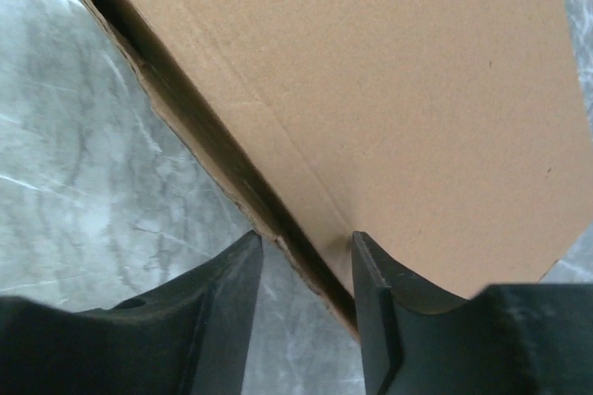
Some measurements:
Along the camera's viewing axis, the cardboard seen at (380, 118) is 14 centimetres out.
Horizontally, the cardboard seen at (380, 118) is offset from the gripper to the right.
